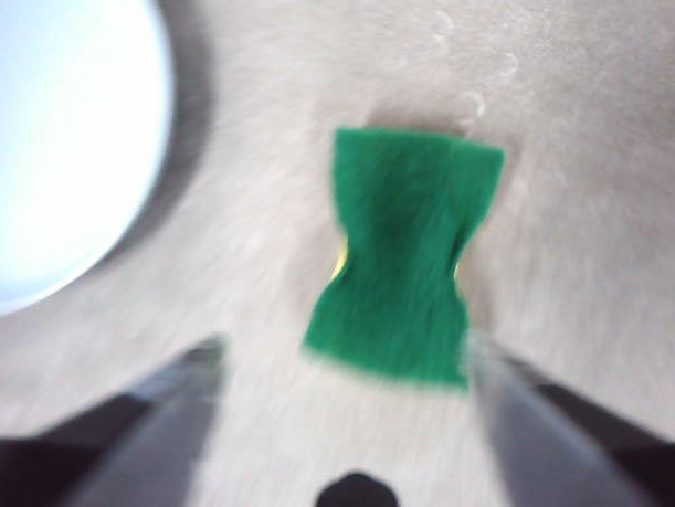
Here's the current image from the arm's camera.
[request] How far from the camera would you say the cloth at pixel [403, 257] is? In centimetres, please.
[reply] About 18.8 cm
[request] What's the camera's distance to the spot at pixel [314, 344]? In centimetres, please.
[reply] About 19.8 cm
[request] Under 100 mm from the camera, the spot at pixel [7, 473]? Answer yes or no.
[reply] Yes
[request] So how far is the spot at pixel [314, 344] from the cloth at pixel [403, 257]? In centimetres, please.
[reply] About 5.0 cm
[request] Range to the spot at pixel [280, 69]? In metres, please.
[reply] About 0.231 m
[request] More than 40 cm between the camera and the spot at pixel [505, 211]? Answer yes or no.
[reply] No
